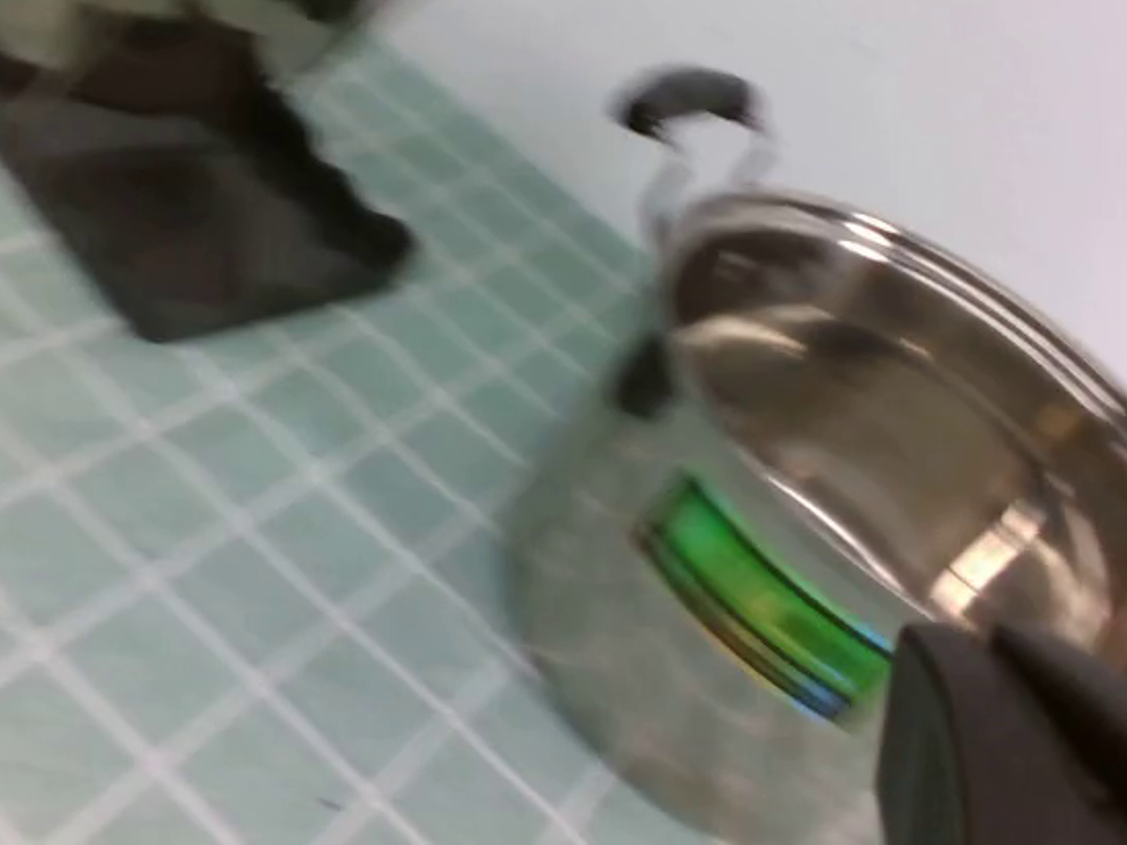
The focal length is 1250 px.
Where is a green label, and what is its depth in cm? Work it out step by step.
Position in the image: (806, 648)
Edge pixels: (652, 517), (866, 695)
Size in the image = √((866 - 652)² + (695 - 517)²) = 278 px
Real size ≈ 7.6 cm
Distance from the camera = focal length · real size / size in the image = 1250 · 7.6 / 278 = 34.2 cm
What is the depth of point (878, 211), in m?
0.600
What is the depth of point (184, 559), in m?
0.387
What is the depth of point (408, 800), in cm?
36.2
